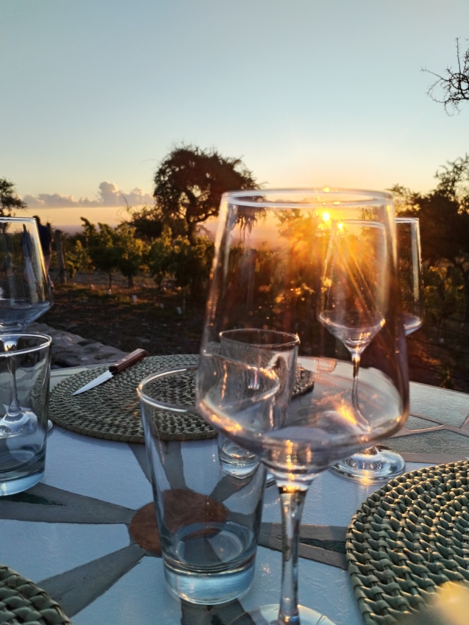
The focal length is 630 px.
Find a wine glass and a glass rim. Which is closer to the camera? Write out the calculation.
Wine glass: pixel (412, 322), depth ≈ 55.3 cm
Glass rim: pixel (308, 200), depth ≈ 31.0 cm
Compare the depths: 31.0 < 55.3
Closer: glass rim
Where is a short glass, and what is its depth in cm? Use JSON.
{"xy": [199, 499], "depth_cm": 37.6}
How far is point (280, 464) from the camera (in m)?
0.316
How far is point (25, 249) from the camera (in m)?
0.561
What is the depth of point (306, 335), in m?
0.339
